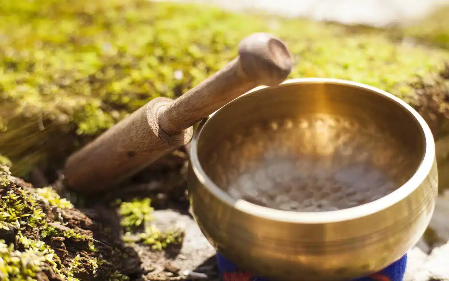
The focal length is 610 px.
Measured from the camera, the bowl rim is 29.0 cm away.
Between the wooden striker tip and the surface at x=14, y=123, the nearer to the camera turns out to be the wooden striker tip.
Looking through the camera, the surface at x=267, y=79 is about 30.4 cm away.
